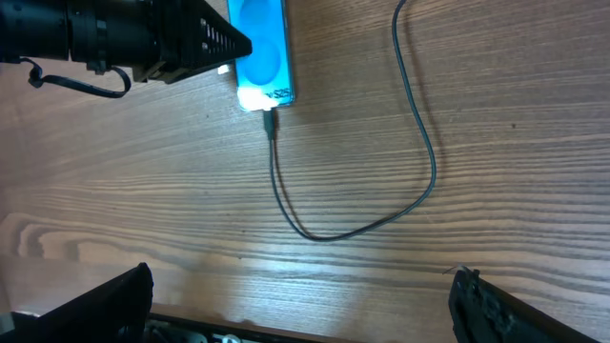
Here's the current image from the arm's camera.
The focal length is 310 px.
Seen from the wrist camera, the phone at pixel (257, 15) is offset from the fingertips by 0.05 meters to the left.
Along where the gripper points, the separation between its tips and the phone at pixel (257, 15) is 0.30 meters.
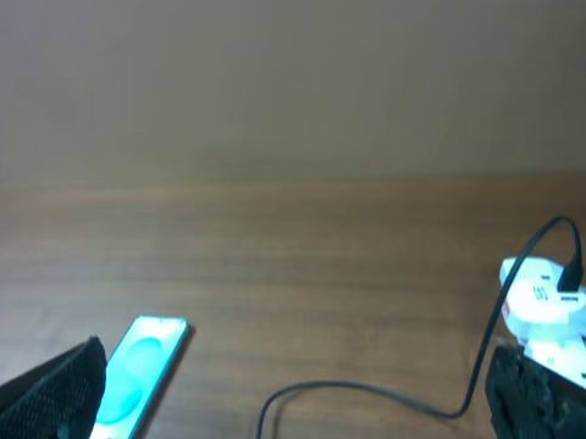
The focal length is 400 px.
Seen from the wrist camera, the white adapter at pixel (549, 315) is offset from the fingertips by 0.21 meters to the right.
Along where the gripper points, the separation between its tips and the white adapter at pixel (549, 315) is 0.19 meters.
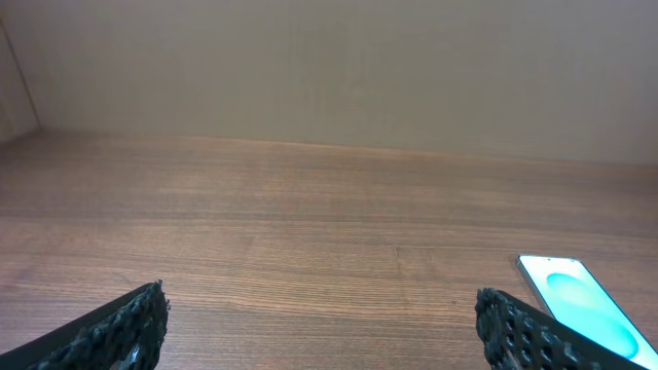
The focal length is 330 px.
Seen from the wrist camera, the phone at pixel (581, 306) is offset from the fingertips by 0.24 meters to the right.
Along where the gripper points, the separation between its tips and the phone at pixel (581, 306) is 0.16 meters.
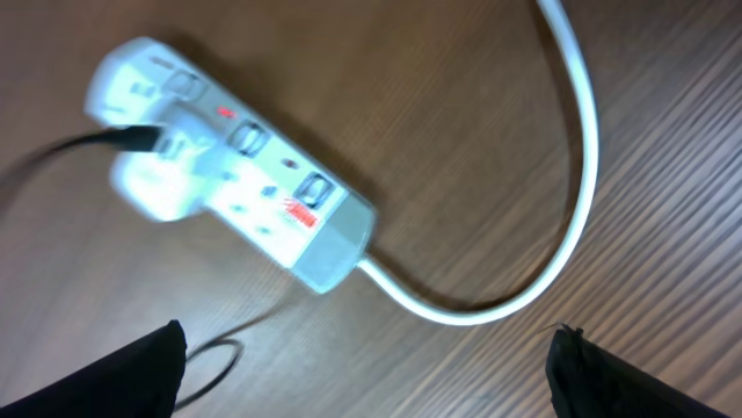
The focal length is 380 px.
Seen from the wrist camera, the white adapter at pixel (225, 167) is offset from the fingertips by 0.09 meters to the left.
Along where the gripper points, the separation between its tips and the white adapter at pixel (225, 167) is 0.16 meters.
